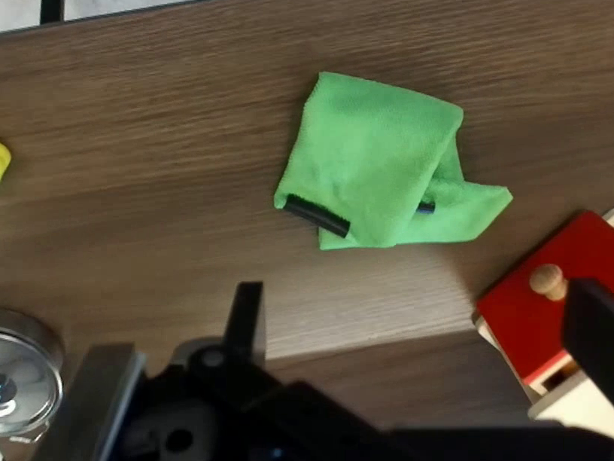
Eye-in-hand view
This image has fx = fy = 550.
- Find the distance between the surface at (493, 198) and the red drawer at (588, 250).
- Roughly 3.2 inches.
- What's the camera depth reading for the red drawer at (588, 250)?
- 14.8 inches, roughly.
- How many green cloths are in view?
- One
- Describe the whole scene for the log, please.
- A green cloth lies loosely folded on a brown wood-grain surface, with dark cylindrical ends poking out from it. A red panel with a round wooden knob is at the right, and a shiny metal pot or lid is partly visible at the lower left. Black gripper parts fill the bottom of the frame.
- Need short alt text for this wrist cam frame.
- Folded green cloth on a wooden surface
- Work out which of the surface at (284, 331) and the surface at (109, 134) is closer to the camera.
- The nearer one is the surface at (109, 134).
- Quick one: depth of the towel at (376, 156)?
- Roughly 14.4 inches from the viewpoint.
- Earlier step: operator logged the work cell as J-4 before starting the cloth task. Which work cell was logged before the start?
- J-4
